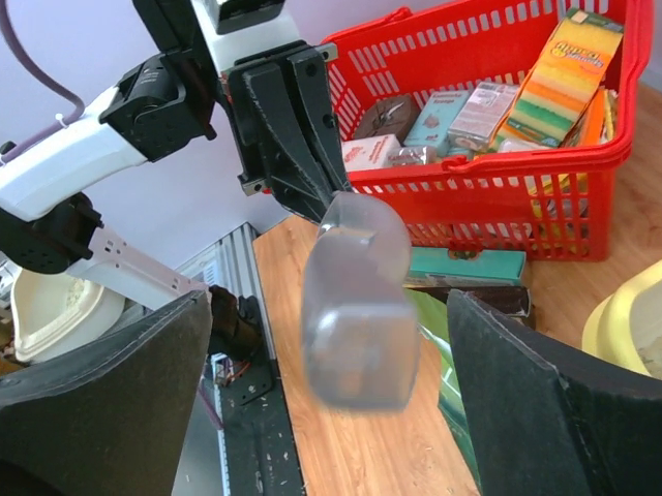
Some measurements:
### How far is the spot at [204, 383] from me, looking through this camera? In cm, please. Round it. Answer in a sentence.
From the lens, the spot at [204, 383] is about 79 cm away.

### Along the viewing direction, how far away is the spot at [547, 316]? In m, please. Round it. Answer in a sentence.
The camera sees the spot at [547, 316] at a depth of 0.55 m.

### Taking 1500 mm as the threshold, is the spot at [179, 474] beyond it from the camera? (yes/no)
No.

